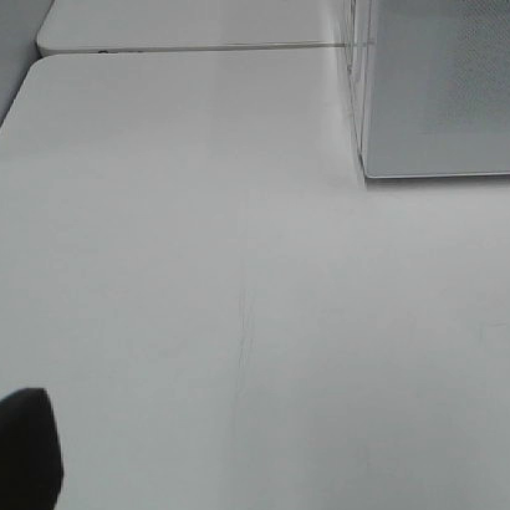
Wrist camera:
Determine the lateral and vertical displacement of the end effector required to align it with the white box-shaped microwave oven in the gripper's frame.
A. 5.0 in left; 1.5 in up
B. 5.0 in right; 1.5 in up
C. 5.0 in right; 1.5 in down
D. 5.0 in left; 1.5 in down
B. 5.0 in right; 1.5 in up
Determine if the end effector, advanced 8 in along its pointing direction, would still be short of the white box-shaped microwave oven.
A. Yes
B. No
A. Yes
